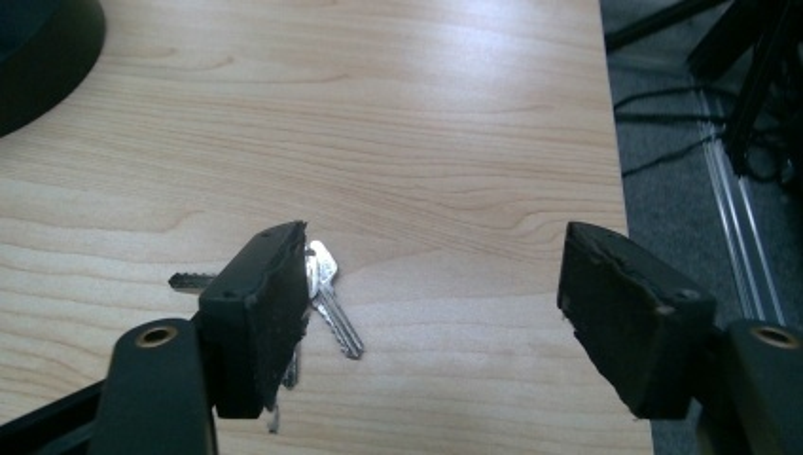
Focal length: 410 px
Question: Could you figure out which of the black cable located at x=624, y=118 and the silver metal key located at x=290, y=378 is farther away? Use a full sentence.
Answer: Comparing the black cable located at x=624, y=118 with the silver metal key located at x=290, y=378, the object at greater depth is the black cable.

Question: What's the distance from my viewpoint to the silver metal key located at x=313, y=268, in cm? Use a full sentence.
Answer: From the viewpoint of this photo, the silver metal key located at x=313, y=268 is 17 centimetres away.

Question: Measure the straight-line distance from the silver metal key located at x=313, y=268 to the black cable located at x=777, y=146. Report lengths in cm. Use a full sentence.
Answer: Measured in 3D, the distance from the silver metal key located at x=313, y=268 to the black cable located at x=777, y=146 is 140 centimetres.

